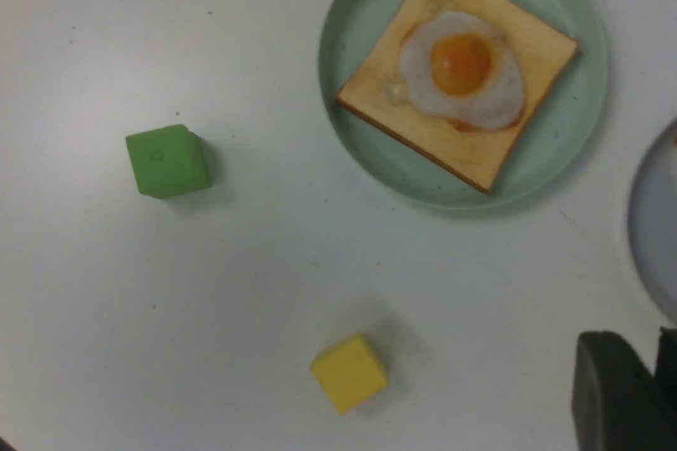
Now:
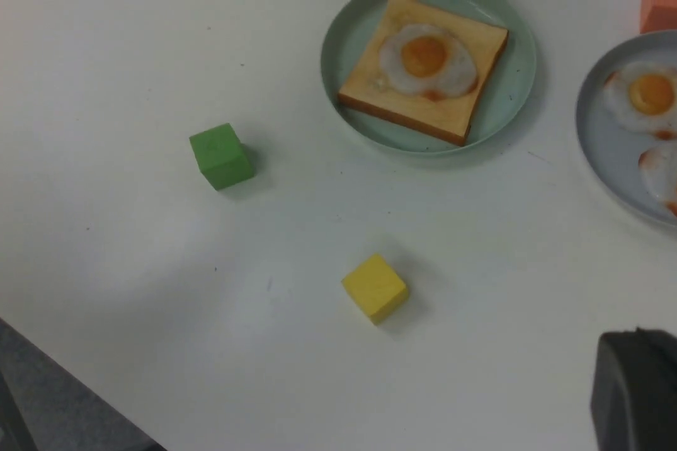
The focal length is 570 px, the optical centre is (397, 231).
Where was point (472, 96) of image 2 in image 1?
[511, 132]
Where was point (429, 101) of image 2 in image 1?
[454, 130]
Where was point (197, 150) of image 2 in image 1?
[135, 159]
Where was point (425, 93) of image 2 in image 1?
[452, 119]
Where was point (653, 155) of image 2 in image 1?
out of view
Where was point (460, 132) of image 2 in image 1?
[485, 182]
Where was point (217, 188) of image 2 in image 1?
[157, 197]
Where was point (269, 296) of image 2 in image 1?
[216, 348]
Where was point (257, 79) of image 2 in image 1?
[231, 39]
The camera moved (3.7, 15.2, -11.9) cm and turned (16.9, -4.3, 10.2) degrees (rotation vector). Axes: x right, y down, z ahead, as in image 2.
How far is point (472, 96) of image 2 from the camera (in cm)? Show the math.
Same point in image 1: (511, 132)
Lens distortion: small
Corrected for the turn = (511, 132) rotated by (-16.9, 4.3, -10.2) degrees = (550, 278)
Shift in y = 278 − 96 = 182 px
Pixels from centre = 278 − 231 = 47 px
Depth = (focal length × move down − pixels from centre × move ahead) / shift = (570 × 15.2 − 47 × (-11.9)) / 182 = (8664 − (-559.3)) / 182 = 9223.3 / 182 = 50.7 cm
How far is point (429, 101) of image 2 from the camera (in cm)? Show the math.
Same point in image 1: (454, 130)
Lens distortion: small
Corrected for the turn = (454, 130) rotated by (-16.9, 4.3, -10.2) degrees = (493, 286)
Shift in y = 286 − 101 = 185 px
Pixels from centre = 286 − 231 = 55 px
Depth = (focal length × move down − pixels from centre × move ahead) / shift = (570 × 15.2 − 55 × (-11.9)) / 185 = (8664 − (-654.5)) / 185 = 9318.5 / 185 = 50.4 cm
